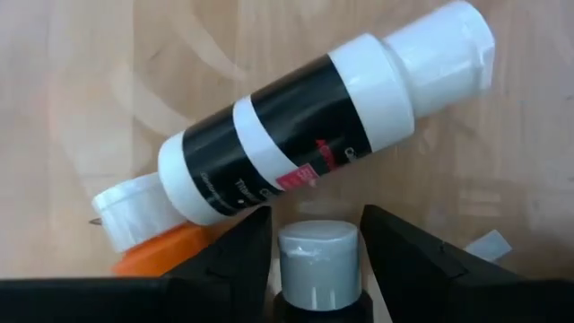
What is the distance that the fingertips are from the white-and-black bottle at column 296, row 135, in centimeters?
4.4
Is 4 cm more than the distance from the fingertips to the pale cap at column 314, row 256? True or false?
True.
